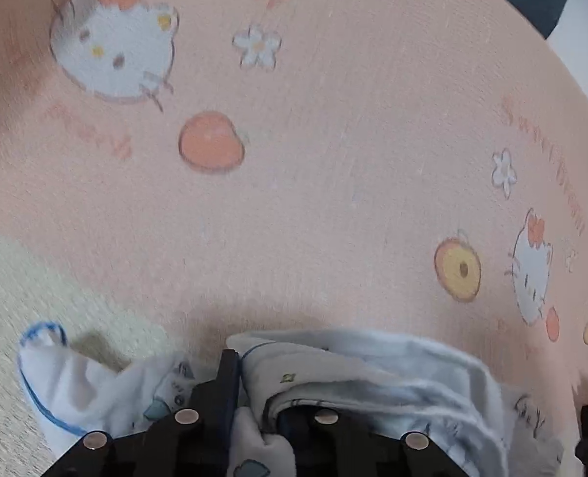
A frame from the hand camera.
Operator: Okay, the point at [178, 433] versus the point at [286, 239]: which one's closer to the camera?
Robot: The point at [178, 433]
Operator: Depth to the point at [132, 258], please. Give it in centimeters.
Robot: 17.7 cm
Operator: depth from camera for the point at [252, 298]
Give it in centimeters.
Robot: 19.3 cm
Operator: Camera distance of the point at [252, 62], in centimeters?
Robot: 26.2 cm
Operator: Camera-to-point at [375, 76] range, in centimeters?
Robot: 27.2 cm
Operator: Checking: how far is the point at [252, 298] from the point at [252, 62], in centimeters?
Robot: 22.7 cm
